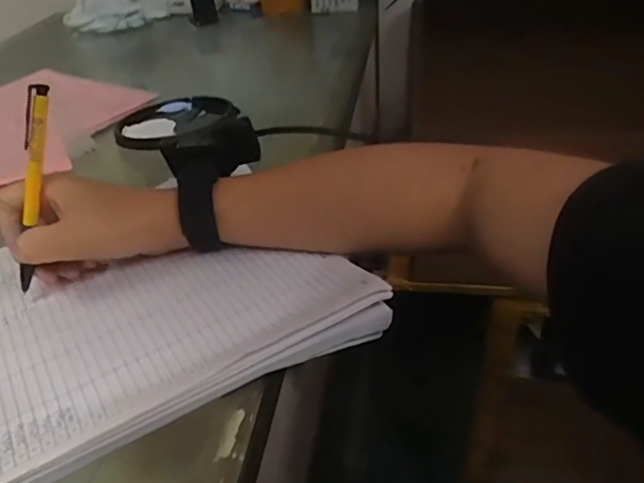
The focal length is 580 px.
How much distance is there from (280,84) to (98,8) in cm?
31.7

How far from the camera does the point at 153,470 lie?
1.622 ft

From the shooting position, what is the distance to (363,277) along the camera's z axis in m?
0.38

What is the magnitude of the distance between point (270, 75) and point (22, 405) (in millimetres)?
810

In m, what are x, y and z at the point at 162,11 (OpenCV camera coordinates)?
(-0.270, -0.391, 0.983)

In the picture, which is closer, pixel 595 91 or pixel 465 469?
pixel 595 91

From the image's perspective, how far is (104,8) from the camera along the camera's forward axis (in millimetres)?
931

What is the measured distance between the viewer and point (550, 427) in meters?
0.94

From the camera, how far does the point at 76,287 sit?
15.69 inches

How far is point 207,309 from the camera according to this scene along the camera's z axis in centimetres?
36.7

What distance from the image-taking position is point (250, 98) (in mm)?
1037

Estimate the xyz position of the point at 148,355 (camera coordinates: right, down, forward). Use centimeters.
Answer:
(-10.2, 6.7, 34.0)

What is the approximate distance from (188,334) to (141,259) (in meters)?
0.09

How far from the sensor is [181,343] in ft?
1.13

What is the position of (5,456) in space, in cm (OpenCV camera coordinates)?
(-15.9, 10.7, 28.9)

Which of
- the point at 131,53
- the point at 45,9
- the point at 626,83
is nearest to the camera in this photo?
the point at 626,83

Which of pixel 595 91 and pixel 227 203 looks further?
pixel 595 91

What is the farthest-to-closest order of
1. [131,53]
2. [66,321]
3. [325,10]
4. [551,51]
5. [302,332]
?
[131,53], [325,10], [551,51], [66,321], [302,332]

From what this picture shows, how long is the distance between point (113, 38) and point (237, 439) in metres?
0.85

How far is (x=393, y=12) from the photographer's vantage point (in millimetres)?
825

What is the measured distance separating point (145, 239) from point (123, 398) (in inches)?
4.50

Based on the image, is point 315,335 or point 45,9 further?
point 45,9

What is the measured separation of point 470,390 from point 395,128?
56.7 cm
